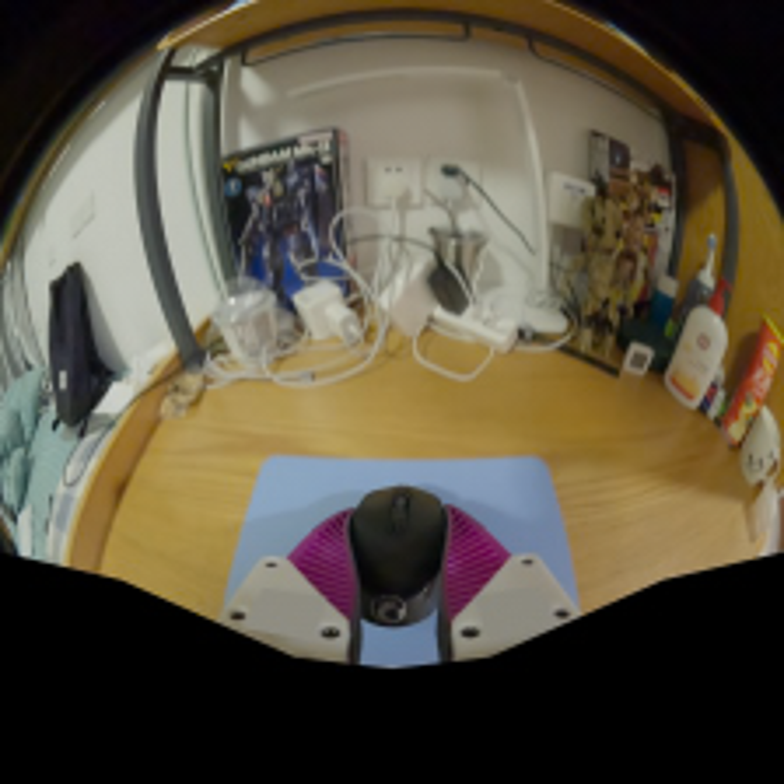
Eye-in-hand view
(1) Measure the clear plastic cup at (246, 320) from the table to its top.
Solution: About 10.0 cm
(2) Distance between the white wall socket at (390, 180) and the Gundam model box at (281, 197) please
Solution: About 16.9 cm
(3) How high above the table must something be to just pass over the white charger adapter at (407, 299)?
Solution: About 9.6 cm
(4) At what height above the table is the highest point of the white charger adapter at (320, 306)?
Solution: About 6.1 cm
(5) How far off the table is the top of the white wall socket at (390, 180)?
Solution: About 24.5 cm
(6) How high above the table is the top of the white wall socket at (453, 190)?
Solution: About 24.4 cm
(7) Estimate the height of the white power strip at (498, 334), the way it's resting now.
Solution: About 4.1 cm
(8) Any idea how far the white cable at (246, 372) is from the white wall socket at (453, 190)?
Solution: About 40.8 cm
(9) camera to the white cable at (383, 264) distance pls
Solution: About 49.9 cm
